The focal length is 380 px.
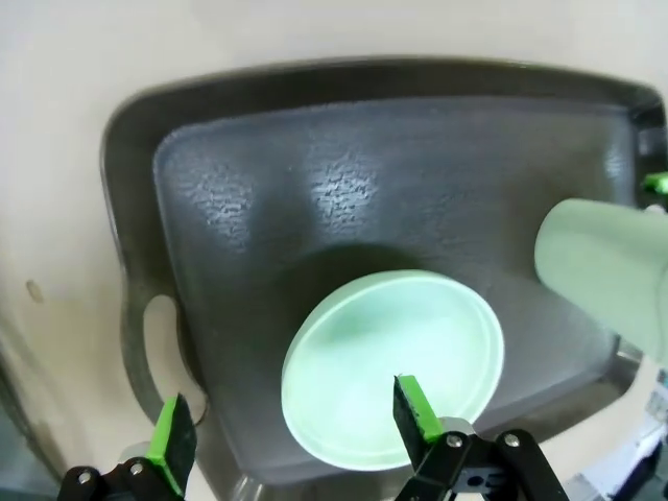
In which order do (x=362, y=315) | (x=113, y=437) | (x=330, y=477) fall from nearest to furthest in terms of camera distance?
(x=362, y=315) < (x=113, y=437) < (x=330, y=477)

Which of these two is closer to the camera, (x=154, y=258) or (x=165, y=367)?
(x=154, y=258)

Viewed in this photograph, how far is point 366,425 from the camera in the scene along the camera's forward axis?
0.185 m

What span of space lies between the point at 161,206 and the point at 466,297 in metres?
0.160

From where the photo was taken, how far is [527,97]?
0.202m

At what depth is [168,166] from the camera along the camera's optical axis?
0.591ft

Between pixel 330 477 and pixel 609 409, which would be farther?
pixel 609 409

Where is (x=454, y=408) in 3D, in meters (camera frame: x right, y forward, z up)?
(0.072, 0.191, -0.083)

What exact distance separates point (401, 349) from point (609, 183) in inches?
8.33

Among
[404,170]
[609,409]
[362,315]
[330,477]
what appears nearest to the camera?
[362,315]

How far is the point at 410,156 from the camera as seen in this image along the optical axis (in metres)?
0.199

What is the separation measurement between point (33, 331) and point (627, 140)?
456 mm

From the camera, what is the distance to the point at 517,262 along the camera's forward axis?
229 millimetres

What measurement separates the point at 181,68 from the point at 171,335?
149 mm

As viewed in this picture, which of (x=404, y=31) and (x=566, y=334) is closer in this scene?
(x=404, y=31)

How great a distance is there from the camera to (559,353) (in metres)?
0.262

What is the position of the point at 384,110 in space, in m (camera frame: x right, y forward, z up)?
(0.032, 0.191, 0.080)

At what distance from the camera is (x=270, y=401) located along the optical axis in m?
0.227

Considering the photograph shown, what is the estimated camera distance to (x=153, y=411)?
0.181 meters

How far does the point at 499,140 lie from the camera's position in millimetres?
206

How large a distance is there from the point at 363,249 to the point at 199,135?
10.7 cm

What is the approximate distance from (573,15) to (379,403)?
298 millimetres

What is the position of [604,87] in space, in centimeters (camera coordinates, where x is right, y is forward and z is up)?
(19.4, 19.2, 11.9)
